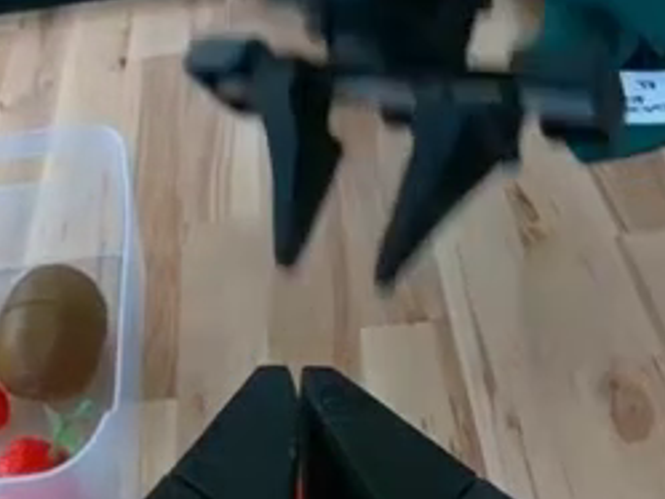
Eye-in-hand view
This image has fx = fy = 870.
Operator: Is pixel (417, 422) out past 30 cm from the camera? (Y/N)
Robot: Y
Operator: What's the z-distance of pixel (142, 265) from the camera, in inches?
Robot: 18.4
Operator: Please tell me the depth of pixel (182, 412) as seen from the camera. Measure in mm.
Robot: 401
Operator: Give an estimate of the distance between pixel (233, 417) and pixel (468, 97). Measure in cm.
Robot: 26.9
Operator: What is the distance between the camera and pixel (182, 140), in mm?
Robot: 542
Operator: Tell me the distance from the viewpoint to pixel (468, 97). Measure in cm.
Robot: 33.9
